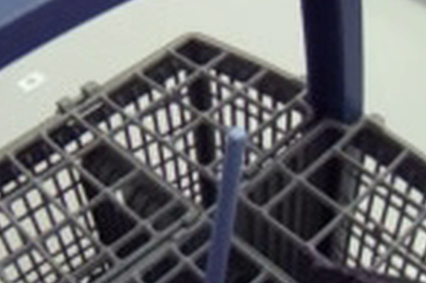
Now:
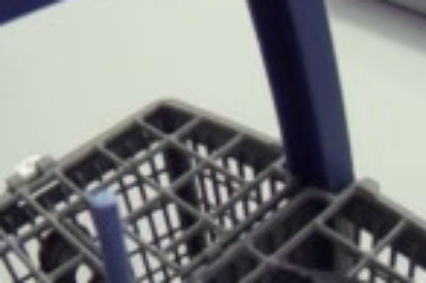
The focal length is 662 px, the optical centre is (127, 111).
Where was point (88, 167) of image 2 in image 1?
[128, 91]
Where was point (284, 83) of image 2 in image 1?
[318, 35]
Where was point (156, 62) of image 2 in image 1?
out of view
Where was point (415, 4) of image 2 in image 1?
out of view
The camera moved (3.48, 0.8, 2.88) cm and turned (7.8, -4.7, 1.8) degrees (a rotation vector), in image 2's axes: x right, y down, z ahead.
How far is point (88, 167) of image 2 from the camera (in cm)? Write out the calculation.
Same point in image 1: (128, 91)
Lens distortion: small
Corrected for the turn = (128, 91) rotated by (-7.8, 4.7, -1.8) degrees = (183, 181)
Shift in x = 183 - 88 = 95 px
Pixels from centre = 183 - 127 = 56 px
Depth = (focal length · move right - pixels from centre · move ahead) / shift = (662 · 3.48 - 56 · 2.88) / 95 = (2303.76 - 161.28) / 95 = 2142.48 / 95 = 22.6 cm
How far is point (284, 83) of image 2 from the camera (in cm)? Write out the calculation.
Same point in image 1: (318, 35)
Lens distortion: too large to triangulate
Depth ≈ 16.4 cm
